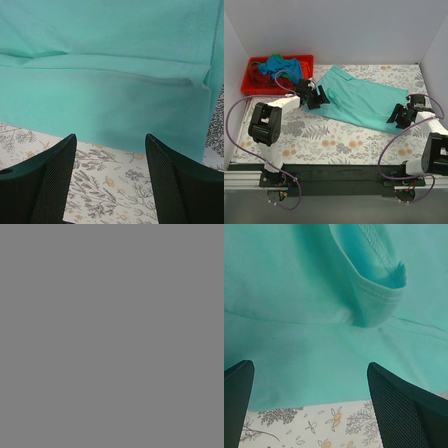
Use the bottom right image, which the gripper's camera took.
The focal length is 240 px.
In which lateral direction, left or right, does the shirt at (260,292) sit relative to the gripper?
left

Would a 0.03 metres advance of the TCP along its approach vector fall short of the shirt at (260,292)?
yes

